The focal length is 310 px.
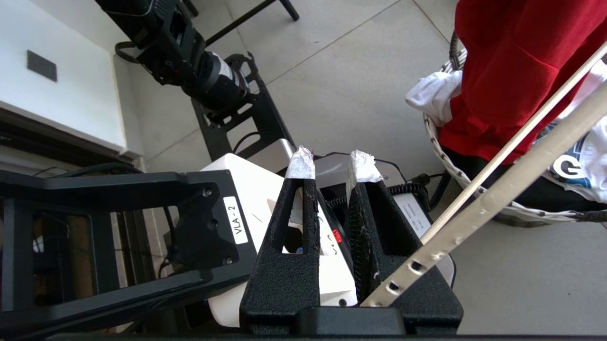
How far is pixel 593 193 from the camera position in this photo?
44.4 cm

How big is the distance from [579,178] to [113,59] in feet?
5.74

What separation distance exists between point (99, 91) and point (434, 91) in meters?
1.31

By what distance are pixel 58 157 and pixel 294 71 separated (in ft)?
3.03

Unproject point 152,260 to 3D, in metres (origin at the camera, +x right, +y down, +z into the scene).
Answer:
(-0.605, 0.357, 1.211)

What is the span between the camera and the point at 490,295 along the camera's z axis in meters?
0.73

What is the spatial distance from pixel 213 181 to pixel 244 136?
1.107 ft

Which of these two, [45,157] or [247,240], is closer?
[247,240]

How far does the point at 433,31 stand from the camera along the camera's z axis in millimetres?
965

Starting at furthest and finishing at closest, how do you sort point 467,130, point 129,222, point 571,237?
point 129,222, point 571,237, point 467,130

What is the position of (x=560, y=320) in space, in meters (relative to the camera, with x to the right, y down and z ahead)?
(0.568, 0.334, 0.672)

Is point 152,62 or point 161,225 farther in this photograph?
point 161,225

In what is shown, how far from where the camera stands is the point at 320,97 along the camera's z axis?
3.469 ft

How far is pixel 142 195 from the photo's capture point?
0.22 metres

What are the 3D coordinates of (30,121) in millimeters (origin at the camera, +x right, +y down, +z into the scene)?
(-870, -155, 963)

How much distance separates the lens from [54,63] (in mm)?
1122

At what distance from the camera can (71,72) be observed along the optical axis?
117.8 centimetres

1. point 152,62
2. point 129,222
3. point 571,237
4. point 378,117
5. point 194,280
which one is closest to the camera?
point 194,280

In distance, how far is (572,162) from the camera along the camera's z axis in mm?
467

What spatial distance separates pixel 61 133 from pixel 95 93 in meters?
0.27

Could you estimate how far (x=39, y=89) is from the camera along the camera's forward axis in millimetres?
1019

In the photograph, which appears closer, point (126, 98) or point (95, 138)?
point (95, 138)

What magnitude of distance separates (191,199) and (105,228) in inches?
2.40
